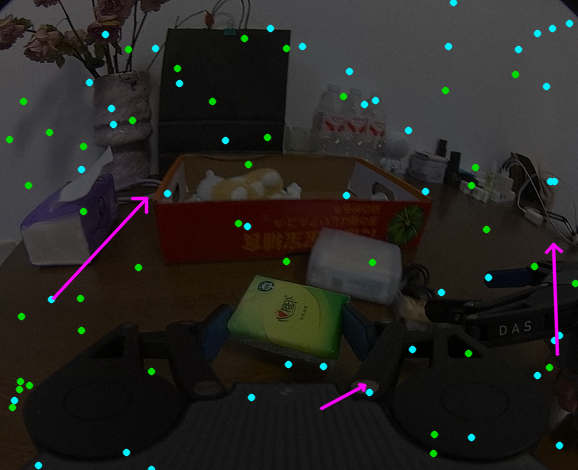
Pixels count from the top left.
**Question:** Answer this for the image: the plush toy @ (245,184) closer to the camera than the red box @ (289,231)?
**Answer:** Nope.

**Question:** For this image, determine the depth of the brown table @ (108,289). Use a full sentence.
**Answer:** The distance from the camera to the brown table @ (108,289) is 22.2 cm.

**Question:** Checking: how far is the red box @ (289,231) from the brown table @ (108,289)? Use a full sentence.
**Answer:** As the crow flies, the red box @ (289,231) to the brown table @ (108,289) is 19.6 cm.

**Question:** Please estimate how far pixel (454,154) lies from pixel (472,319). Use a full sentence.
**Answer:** The distance of pixel (454,154) from pixel (472,319) is about 74.8 cm.

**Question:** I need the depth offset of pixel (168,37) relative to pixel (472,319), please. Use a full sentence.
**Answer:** Pixel (168,37) is farther from the camera than pixel (472,319) by 23.1 cm.

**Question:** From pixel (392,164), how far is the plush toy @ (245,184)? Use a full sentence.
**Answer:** From pixel (392,164) to the plush toy @ (245,184) it is 51.6 cm.

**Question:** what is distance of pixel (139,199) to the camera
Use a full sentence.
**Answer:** Looking through the camera, pixel (139,199) is about 41.0 cm away.

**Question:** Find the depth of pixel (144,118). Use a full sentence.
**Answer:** Relative to the camera, pixel (144,118) sits at a depth of 44.4 cm.

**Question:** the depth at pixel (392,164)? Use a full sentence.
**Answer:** The distance between the camera and pixel (392,164) comes out to 69.1 cm.

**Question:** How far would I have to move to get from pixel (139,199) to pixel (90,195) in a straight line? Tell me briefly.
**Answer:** Straight-line distance, pixel (139,199) to pixel (90,195): 16.5 cm.

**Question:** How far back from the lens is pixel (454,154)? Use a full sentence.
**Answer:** As far as I can tell, pixel (454,154) is 68.0 cm from the camera.

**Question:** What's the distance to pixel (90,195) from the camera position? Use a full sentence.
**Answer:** The image puts pixel (90,195) at a depth of 24.8 cm.

